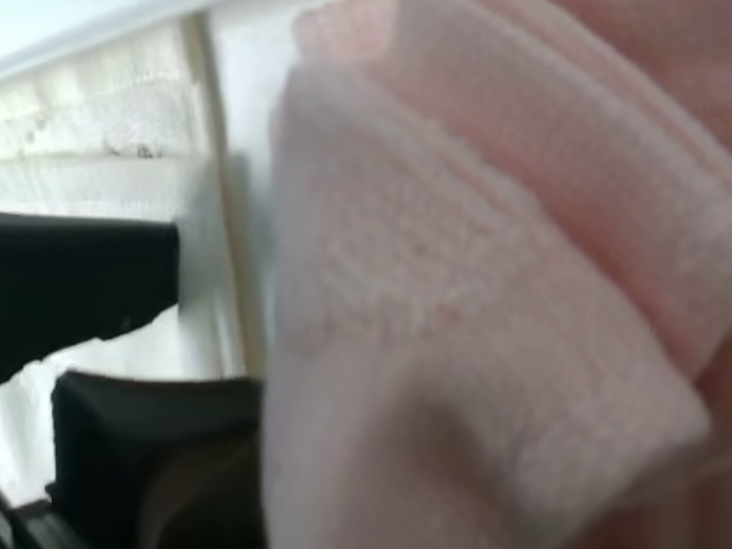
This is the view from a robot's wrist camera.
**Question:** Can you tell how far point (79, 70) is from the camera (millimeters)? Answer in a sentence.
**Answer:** I'd estimate 269 mm.

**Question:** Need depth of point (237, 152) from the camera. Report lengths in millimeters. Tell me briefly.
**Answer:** Depth: 229 mm.

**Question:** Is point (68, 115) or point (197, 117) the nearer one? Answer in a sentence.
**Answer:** That would be point (197, 117).

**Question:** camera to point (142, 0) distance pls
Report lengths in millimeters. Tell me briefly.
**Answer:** Close to 241 mm.

